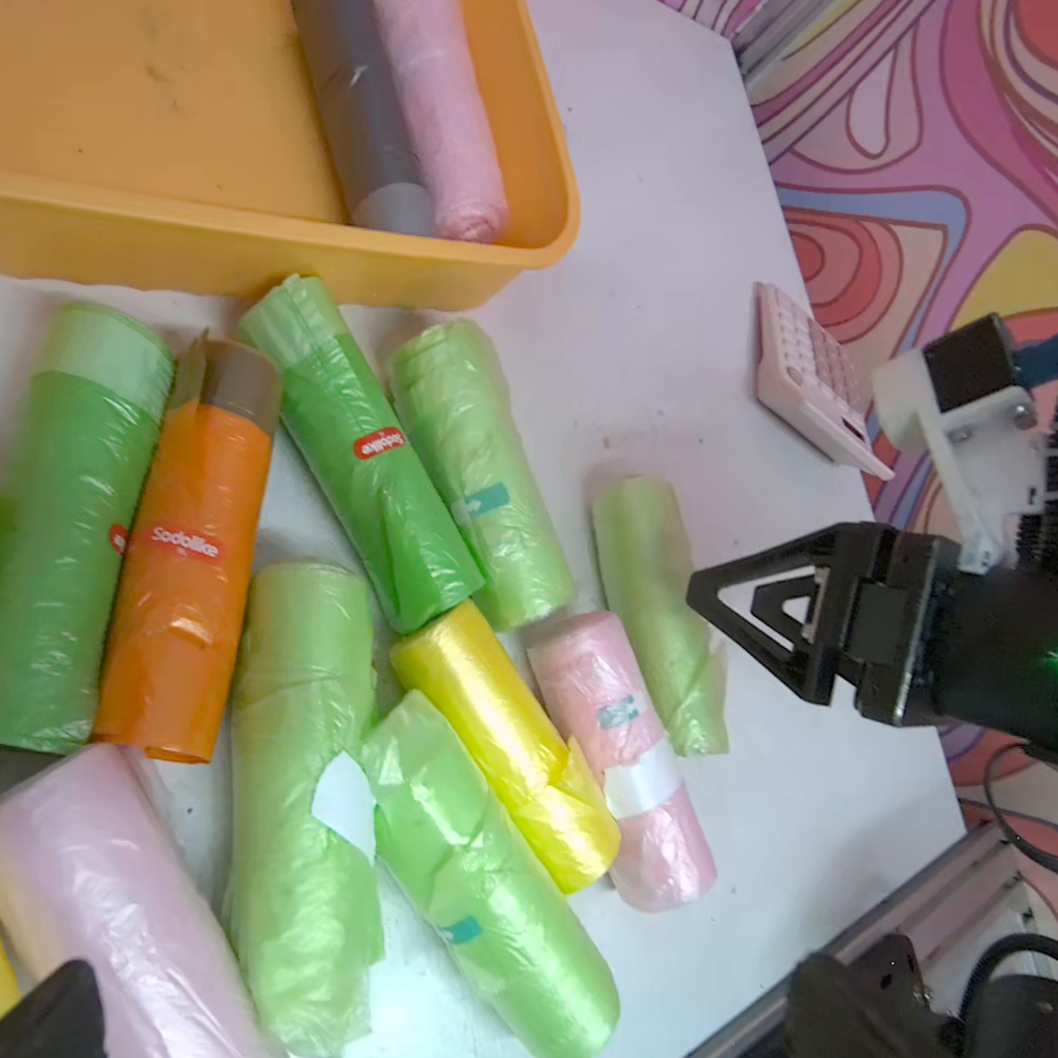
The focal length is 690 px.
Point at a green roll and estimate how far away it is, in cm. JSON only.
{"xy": [465, 867], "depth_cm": 26.9}
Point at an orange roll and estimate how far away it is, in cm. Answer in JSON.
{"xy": [189, 557], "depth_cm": 24.1}
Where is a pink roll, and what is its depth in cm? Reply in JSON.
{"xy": [72, 849], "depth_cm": 20.1}
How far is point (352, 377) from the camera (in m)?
0.290
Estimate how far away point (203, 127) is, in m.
0.323
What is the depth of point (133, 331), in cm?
25.2
